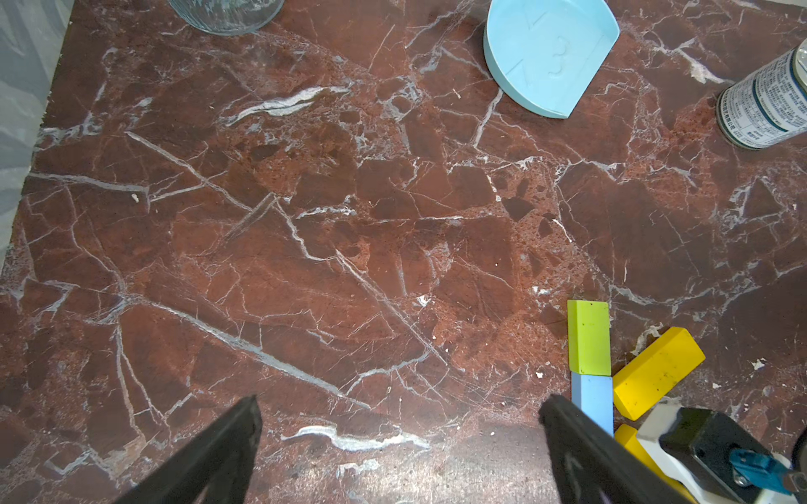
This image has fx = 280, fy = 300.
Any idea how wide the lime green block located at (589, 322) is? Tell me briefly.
Roughly 3.4 centimeters.

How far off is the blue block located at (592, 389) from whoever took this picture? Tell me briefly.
It's roughly 24.5 centimeters from the lens.

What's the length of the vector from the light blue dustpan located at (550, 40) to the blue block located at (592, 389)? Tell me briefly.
They're about 33.3 centimeters apart.

